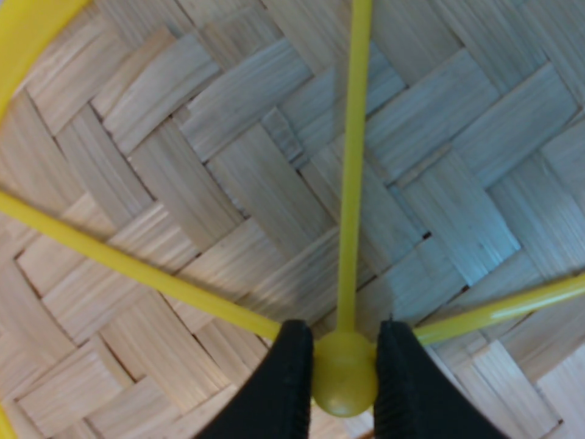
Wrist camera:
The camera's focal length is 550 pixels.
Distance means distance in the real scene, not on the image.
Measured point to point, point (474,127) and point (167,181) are 2.7 in apart.
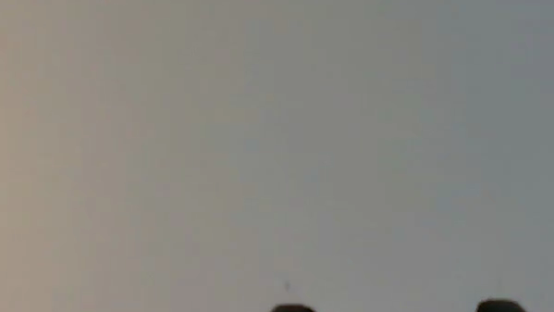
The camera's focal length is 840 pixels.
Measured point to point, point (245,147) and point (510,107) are 7.5 in apart.
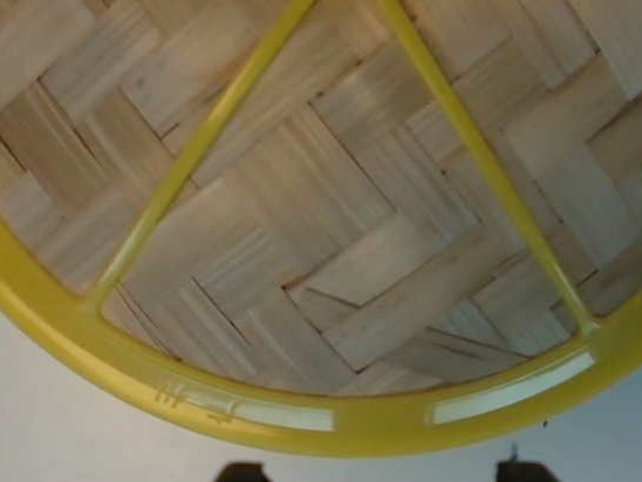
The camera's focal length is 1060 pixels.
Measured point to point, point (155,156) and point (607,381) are 4.4 in apart.
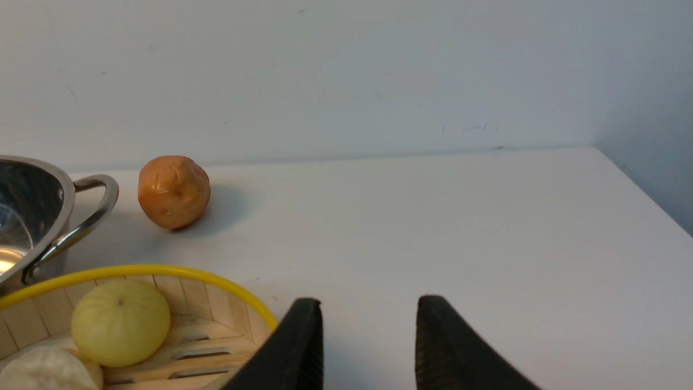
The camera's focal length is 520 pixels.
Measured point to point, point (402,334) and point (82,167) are 17.7 in apart.
